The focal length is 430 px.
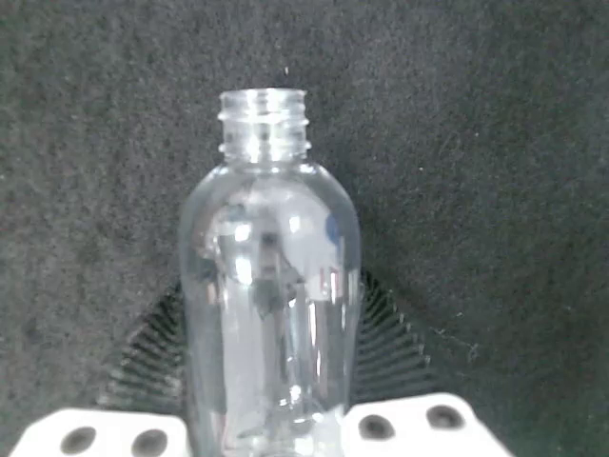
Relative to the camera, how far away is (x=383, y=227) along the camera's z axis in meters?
0.125

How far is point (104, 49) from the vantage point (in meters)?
0.110

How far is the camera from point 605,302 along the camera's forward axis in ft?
0.441

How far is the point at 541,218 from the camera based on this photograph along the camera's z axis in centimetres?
12.7

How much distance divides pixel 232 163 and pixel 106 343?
6.4 centimetres

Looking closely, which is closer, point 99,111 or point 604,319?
point 99,111

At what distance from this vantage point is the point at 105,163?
0.116 m

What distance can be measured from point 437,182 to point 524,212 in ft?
0.092

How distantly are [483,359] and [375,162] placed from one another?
7.2cm

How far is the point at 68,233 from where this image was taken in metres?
0.119

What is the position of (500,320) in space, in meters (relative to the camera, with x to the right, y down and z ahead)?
(0.062, 0.030, 0.133)

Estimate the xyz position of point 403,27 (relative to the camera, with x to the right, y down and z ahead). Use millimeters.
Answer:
(28, -51, 114)

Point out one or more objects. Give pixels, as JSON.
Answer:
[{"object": "clear plastic open-necked bottle", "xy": [270, 287]}]

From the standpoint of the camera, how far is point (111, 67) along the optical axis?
0.111 m

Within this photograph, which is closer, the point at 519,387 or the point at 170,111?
the point at 170,111

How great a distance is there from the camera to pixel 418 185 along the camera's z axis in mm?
123
